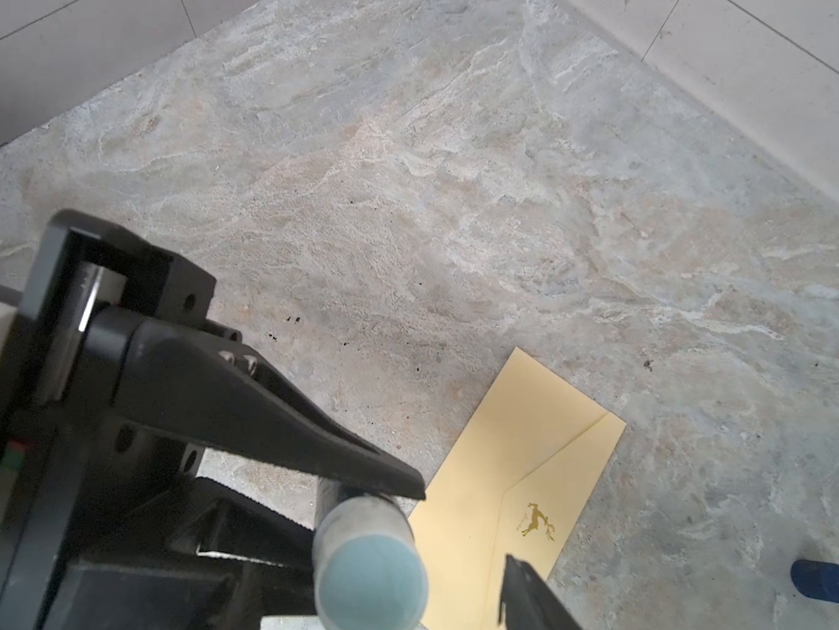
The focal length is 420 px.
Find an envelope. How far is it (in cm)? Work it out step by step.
Location: (513, 484)
Endpoints: (432, 479), (563, 546)
Size in the image = sqrt((563 - 432)**2 + (546 - 479)**2) = 147 px
Actual size ~ 11.3 cm
Depth = focal length * actual size / size in the image = 420 * 11.3 / 147 = 32.3 cm
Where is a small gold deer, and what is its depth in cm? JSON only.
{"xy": [538, 516], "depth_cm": 34.1}
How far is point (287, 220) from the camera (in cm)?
43.1
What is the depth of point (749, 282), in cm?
41.3
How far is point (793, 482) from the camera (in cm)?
35.5
